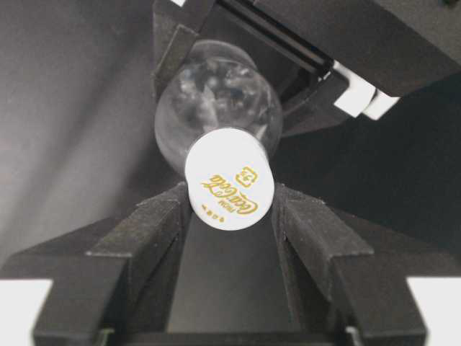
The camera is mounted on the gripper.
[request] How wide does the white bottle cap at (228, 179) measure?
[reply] 1.1 inches
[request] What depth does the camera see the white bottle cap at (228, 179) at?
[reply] 6.0 inches
